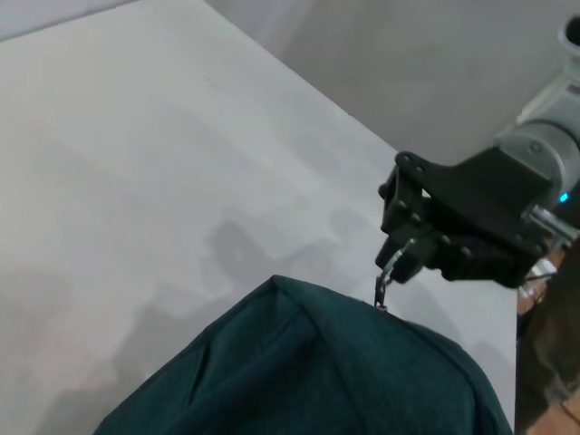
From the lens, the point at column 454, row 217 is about 0.274 m away.
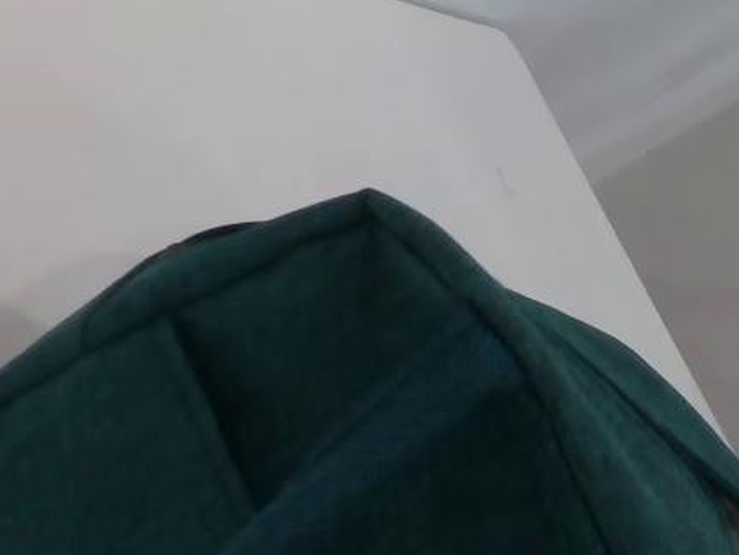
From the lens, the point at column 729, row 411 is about 1.666 m away.
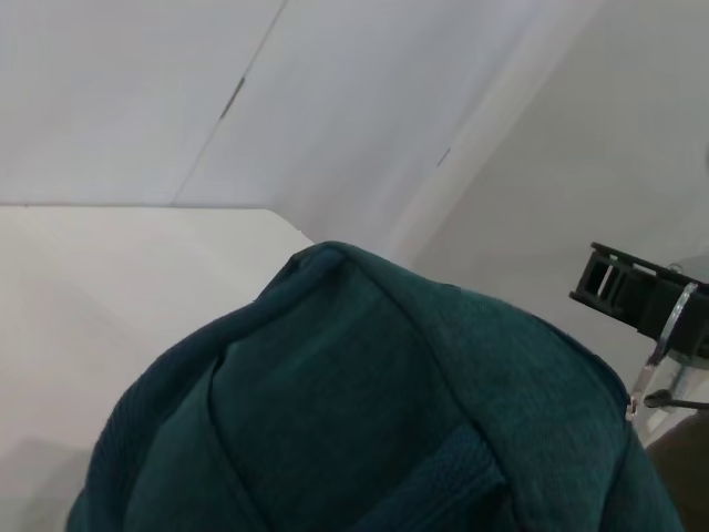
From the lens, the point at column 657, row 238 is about 1.540 m away.
